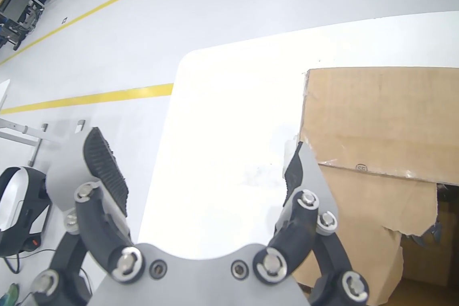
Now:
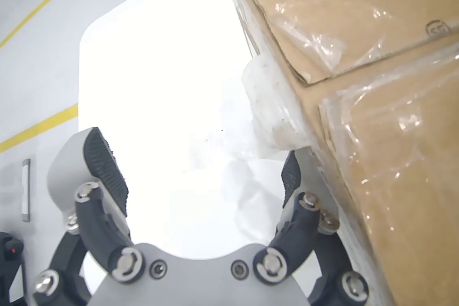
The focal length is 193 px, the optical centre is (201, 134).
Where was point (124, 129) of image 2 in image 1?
[199, 139]
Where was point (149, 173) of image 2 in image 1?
[210, 177]
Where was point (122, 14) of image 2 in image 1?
[218, 53]
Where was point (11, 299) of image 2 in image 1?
[31, 231]
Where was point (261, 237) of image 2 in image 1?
hidden
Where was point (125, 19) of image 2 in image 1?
[220, 58]
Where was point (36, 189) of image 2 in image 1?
hidden
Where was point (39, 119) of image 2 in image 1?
[102, 90]
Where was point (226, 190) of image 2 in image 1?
[262, 207]
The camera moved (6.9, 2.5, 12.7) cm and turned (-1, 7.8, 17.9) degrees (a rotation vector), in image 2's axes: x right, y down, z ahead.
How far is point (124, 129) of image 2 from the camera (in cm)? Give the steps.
Same point in image 1: (199, 139)
Lens distortion: small
Corrected for the turn = (199, 139) rotated by (1, -7.8, -17.9) degrees = (174, 140)
Parallax in x = 174 − 124 = 50 px
Pixels from centre = 174 − 201 = -27 px
Depth = (focal length × move right − pixels from centre × move ahead) ÷ parallax = (193 × 6.9 − (-27) × 12.7) ÷ 50 = (1331.7 − (-342.9)) ÷ 50 = 1674.6 ÷ 50 = 33.5 cm
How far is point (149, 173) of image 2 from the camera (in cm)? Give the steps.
Same point in image 1: (210, 177)
Lens distortion: small
Corrected for the turn = (210, 177) rotated by (1, -7.8, -17.9) degrees = (196, 173)
Parallax in x = 196 − 149 = 47 px
Pixels from centre = 196 − 201 = -5 px
Depth = (focal length × move right − pixels from centre × move ahead) ÷ parallax = (193 × 6.9 − (-5) × 12.7) ÷ 47 = (1331.7 − (-63.5)) ÷ 47 = 1395.2 ÷ 47 = 29.7 cm
